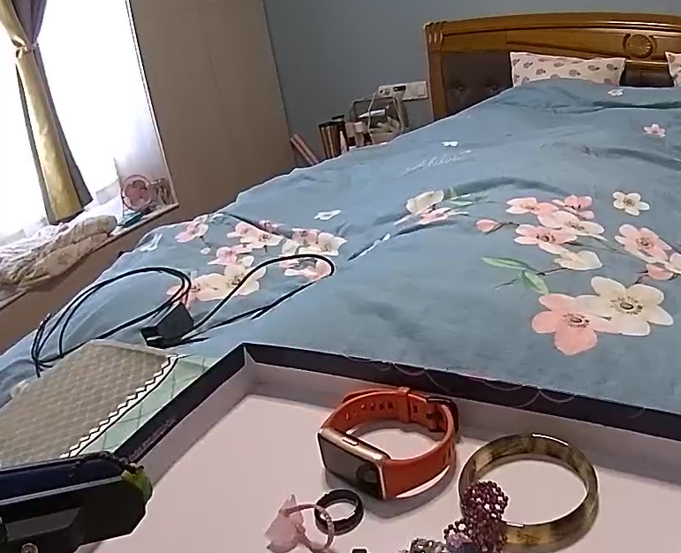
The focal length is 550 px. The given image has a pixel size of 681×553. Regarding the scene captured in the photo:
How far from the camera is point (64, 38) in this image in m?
2.233

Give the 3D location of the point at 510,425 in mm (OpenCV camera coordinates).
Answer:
(83, 71, 247)

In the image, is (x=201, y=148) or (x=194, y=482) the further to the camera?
(x=201, y=148)

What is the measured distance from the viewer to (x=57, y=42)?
7.275 ft

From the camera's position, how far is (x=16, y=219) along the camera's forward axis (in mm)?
2249

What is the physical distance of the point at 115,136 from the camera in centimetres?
256.8

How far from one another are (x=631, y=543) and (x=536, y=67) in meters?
2.053

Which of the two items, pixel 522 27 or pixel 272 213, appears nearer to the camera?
pixel 272 213

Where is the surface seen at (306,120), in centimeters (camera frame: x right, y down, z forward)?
(-20.4, -88.0, 295.1)

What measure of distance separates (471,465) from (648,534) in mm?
87

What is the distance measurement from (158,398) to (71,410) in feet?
0.297

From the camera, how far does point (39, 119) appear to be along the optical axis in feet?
7.275

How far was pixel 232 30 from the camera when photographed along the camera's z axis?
2.629 m

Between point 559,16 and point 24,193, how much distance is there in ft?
7.901

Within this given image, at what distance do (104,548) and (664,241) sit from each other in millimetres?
729

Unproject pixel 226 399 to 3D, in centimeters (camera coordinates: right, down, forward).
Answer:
(-7.2, 7.5, 33.0)

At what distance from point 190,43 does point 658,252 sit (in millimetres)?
2438

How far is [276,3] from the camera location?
8.938 ft

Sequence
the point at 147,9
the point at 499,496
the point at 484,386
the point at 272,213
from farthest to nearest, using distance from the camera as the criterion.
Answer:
1. the point at 147,9
2. the point at 272,213
3. the point at 484,386
4. the point at 499,496

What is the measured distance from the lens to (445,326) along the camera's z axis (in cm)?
49.0

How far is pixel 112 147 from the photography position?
2.584 metres

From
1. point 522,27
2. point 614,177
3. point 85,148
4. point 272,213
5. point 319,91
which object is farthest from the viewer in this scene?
point 319,91

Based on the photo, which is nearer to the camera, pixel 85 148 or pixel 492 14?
pixel 492 14
